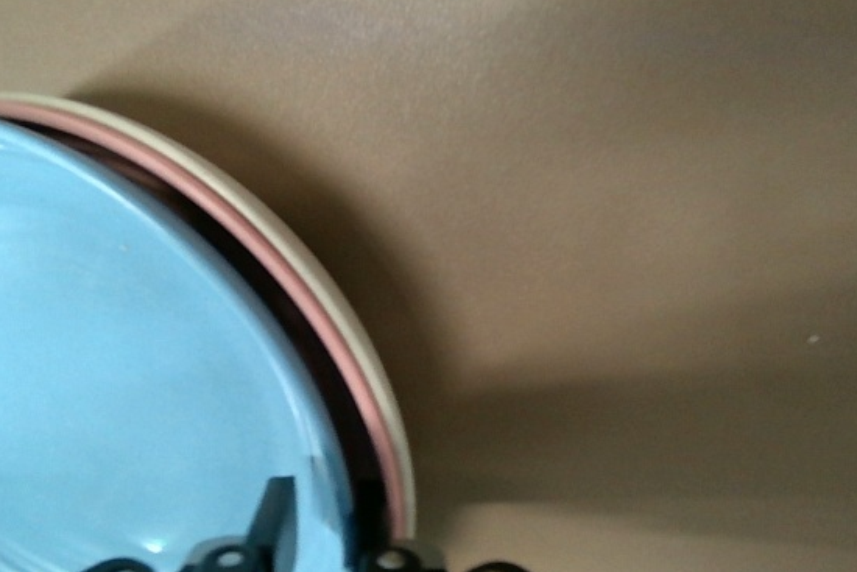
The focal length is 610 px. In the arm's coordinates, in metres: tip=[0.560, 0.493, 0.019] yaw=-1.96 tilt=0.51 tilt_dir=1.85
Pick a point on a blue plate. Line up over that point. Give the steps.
Blue plate: pixel (74, 390)
Spot straight below the gripper: (332, 516)
Error right in the image ≈ -0.084 m
Error up in the image ≈ 0.022 m
Image right, in the arm's axes = (cos(yaw), sin(yaw)) = (cos(-1.96), sin(-1.96)) = (-0.379, -0.925)
Image up, in the arm's axes = (-sin(yaw), cos(yaw)) = (0.925, -0.379)
Move = error right · image right + error up · image up = -0.084 · (-0.379, -0.925) + 0.022 · (0.925, -0.379) = (0.052, 0.069) m
Goal = tip + move = (0.560, 0.493) + (0.052, 0.069) = (0.612, 0.562) m
Distance to move = √(0.052² + 0.069²) = 0.086 m
Lined up before the move (within 0.02 m)? 0.086 ≥ 0.02, so no
